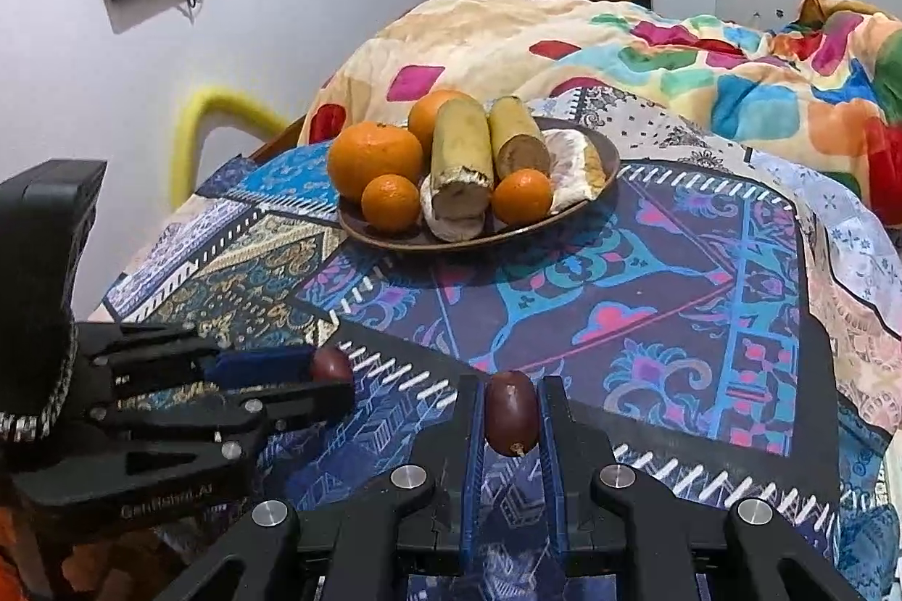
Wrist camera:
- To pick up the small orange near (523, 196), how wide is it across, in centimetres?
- 3 centimetres
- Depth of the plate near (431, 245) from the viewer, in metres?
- 0.23 metres
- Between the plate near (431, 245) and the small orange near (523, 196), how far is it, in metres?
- 0.05 metres
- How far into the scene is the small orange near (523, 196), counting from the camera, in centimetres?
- 23 centimetres
